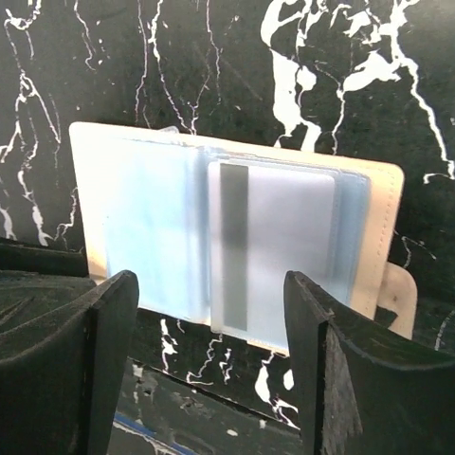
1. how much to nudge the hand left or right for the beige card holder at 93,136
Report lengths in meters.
Around 0.059 m left.
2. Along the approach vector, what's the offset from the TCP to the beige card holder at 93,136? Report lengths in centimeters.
Something like 8.6 cm.
